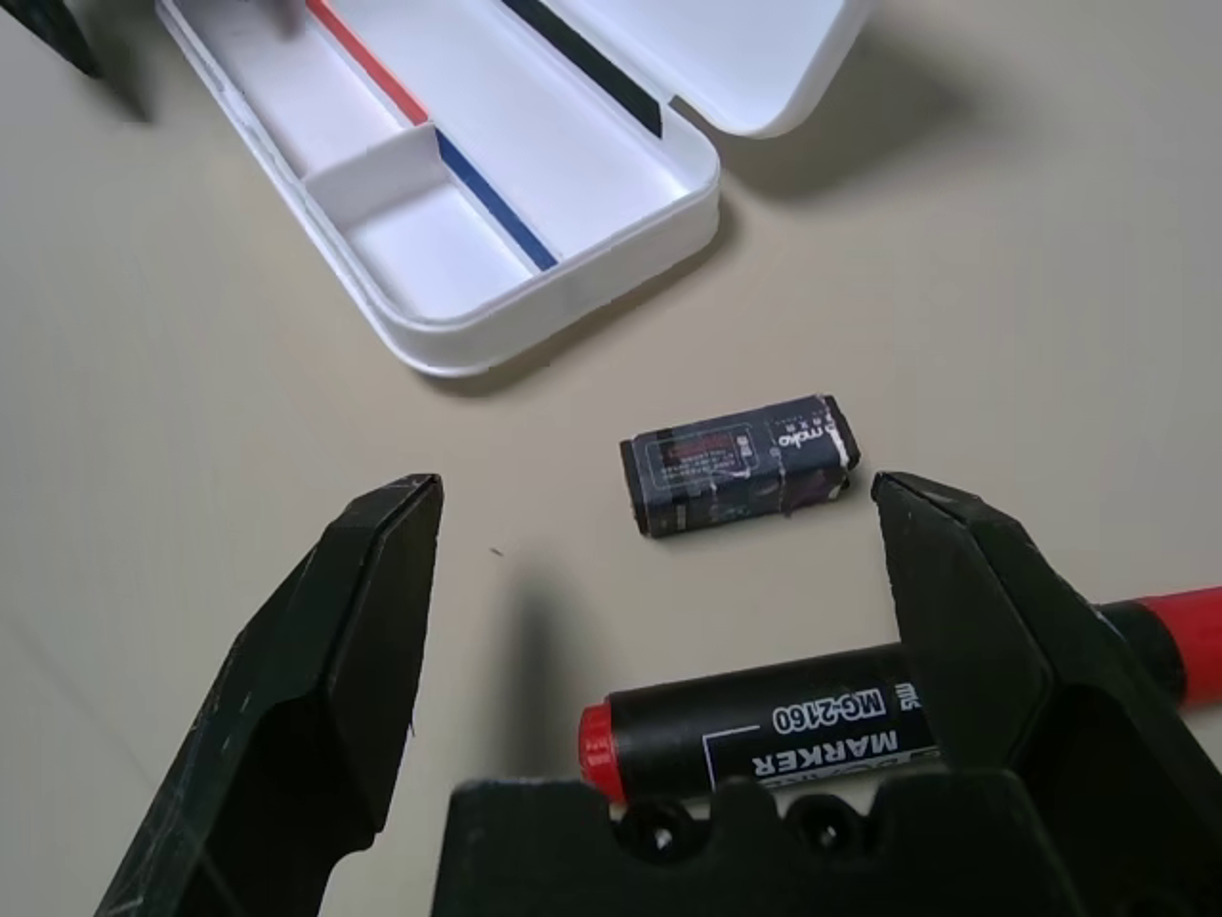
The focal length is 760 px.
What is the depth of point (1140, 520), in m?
0.14
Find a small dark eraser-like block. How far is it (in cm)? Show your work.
Position in the image: (739, 461)
Edge pixels: (631, 492), (854, 441)
Apparent size = sqrt((854 - 631)**2 + (492 - 441)**2) = 229 px
True size ~ 4.2 cm
Depth = focal length * true size / apparent size = 760 * 4.2 / 229 = 13.9 cm
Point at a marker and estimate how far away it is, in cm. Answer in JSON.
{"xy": [802, 723], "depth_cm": 11.4}
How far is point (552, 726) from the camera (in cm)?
13.3
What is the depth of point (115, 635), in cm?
14.8
